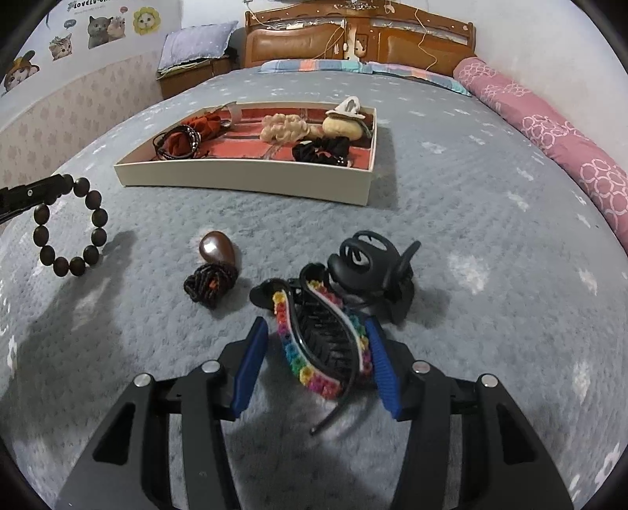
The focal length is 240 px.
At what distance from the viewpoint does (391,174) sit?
9.37 inches

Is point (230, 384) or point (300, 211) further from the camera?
point (300, 211)

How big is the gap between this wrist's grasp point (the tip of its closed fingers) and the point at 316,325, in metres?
0.018

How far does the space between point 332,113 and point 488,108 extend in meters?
1.113

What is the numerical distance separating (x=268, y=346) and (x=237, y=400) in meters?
0.059

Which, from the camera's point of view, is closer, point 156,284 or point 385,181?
point 156,284

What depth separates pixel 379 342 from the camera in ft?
0.308

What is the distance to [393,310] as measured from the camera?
0.129 m

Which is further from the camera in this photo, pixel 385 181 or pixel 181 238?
pixel 385 181

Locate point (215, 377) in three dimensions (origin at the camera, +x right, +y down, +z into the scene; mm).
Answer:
(-33, 40, 68)

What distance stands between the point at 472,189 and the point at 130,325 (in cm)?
34.4

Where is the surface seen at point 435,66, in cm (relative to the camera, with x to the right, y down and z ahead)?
(83.9, -133.2, 112.3)

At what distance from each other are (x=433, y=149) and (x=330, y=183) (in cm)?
20.9

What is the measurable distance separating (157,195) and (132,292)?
0.135 m

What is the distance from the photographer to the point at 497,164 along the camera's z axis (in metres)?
0.284

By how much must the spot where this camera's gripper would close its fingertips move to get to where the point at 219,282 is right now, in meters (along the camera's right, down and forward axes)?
(-0.058, -0.022, 0.006)

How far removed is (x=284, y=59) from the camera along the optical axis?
4.371 feet

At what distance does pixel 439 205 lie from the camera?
203mm

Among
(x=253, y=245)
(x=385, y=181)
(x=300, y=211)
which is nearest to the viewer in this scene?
(x=253, y=245)

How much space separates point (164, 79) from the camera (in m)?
1.310

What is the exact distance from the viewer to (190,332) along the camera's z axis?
12.7cm

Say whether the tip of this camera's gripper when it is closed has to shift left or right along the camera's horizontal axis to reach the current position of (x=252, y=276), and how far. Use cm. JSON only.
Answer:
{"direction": "left", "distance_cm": 4.3}

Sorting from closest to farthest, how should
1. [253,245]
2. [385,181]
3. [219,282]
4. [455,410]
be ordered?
[455,410] → [219,282] → [253,245] → [385,181]

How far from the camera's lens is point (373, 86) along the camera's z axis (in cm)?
71.8

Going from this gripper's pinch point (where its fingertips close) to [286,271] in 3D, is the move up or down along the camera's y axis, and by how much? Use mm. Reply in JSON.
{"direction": "up", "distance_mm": 27}

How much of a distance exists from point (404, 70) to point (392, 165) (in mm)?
1372

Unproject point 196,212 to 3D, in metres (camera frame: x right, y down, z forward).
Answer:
(-0.110, -0.042, 0.203)
